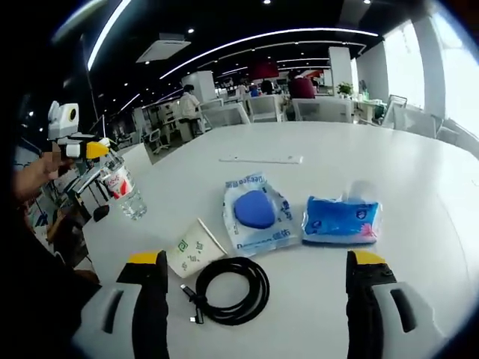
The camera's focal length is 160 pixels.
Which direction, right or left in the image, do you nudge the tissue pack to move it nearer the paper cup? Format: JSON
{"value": "left"}
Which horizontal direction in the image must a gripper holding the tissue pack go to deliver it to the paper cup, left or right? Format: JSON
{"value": "left"}
